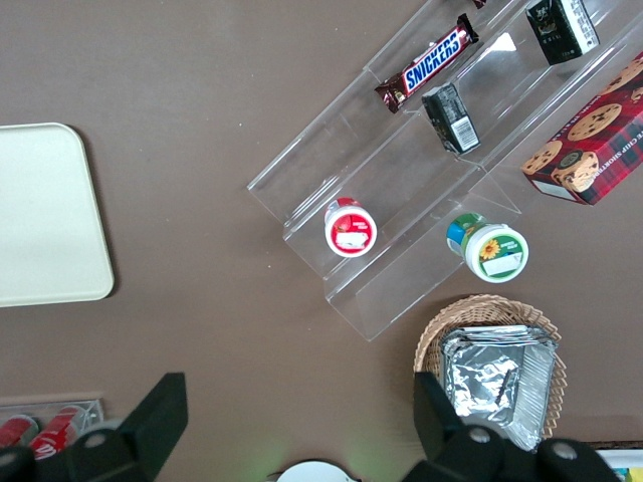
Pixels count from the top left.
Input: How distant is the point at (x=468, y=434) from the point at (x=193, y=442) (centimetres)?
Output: 70.9 cm
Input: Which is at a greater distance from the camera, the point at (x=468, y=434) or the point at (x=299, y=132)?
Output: The point at (x=299, y=132)
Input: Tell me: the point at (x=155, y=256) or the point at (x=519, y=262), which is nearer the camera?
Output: The point at (x=519, y=262)
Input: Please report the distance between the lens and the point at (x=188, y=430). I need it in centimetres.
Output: 67.5 cm
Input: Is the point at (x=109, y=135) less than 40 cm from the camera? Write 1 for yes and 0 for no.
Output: 0
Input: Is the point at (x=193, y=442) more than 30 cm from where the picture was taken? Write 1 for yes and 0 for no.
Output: 1
